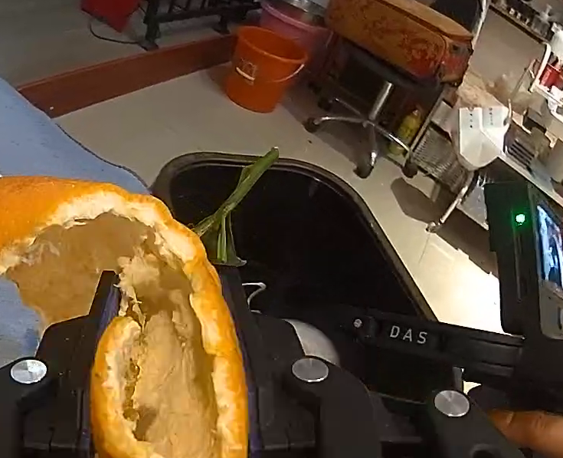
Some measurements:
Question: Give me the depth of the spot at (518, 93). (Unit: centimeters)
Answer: 174.4 centimeters

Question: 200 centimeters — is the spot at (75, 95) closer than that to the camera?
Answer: Yes

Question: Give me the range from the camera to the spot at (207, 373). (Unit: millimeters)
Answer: 85 millimeters

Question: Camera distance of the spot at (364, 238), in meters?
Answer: 0.449 meters

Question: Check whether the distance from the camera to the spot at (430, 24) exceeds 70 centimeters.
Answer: Yes

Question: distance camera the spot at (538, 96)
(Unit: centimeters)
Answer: 135.5 centimeters

